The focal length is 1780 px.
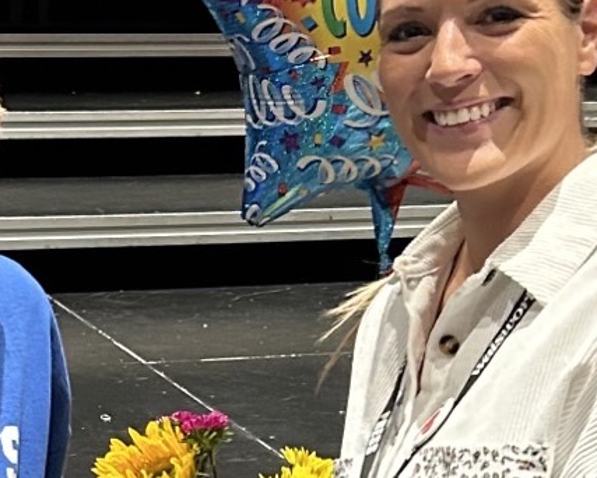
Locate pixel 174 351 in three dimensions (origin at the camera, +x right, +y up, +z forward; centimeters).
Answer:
(-33, -30, 469)

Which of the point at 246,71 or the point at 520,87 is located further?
the point at 246,71

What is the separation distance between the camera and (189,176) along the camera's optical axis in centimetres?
654

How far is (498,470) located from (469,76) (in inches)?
10.5

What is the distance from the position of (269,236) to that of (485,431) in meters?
4.60

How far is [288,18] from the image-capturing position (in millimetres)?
2911

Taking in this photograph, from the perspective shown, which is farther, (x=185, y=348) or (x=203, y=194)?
(x=203, y=194)

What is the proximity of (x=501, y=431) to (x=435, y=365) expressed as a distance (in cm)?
12

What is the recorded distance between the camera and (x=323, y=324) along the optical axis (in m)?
5.12

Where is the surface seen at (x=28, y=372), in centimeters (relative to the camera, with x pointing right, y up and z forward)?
(-25, -12, 163)

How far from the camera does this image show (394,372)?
4.24 ft

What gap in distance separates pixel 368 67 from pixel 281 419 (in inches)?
49.2

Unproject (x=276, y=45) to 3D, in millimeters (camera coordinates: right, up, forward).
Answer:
(-37, 319, 2947)

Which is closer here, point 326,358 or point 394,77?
point 394,77

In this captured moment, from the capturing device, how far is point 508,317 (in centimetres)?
115

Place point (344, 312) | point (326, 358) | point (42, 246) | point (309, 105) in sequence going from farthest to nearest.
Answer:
point (42, 246)
point (326, 358)
point (309, 105)
point (344, 312)

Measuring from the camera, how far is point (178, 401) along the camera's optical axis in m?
4.09

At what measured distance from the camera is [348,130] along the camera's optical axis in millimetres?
2991

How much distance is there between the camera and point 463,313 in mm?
1181

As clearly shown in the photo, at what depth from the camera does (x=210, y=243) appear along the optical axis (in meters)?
5.65

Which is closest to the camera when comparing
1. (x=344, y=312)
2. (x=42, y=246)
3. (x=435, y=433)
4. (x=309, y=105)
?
(x=435, y=433)

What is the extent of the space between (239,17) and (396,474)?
1.84 m

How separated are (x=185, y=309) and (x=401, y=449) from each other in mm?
4173
